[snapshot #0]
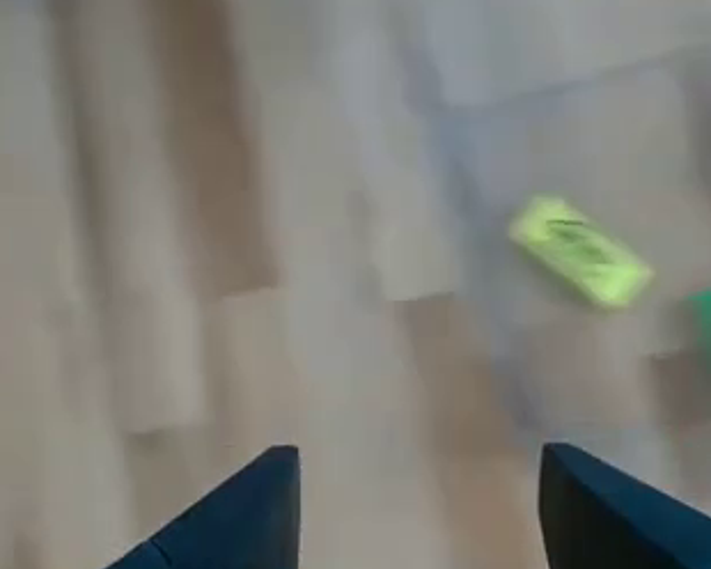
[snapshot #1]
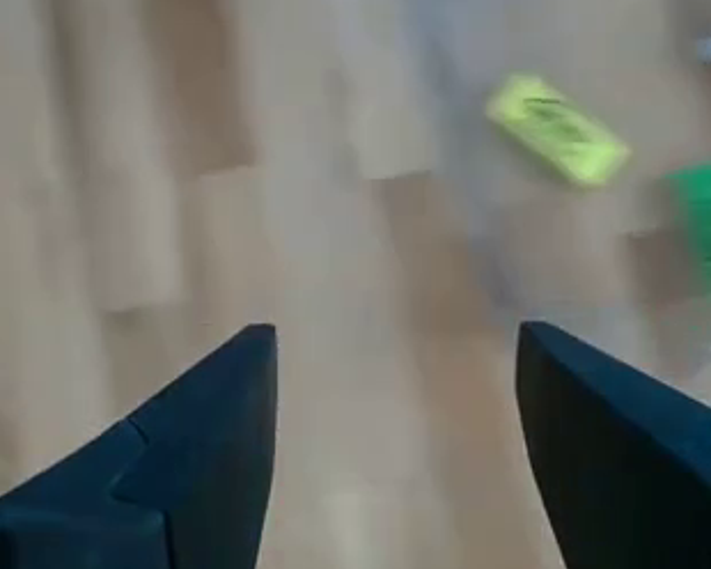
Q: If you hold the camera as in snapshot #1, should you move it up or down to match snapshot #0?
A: up
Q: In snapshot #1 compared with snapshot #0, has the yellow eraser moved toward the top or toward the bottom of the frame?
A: toward the top
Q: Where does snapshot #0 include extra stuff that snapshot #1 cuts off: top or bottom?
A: top
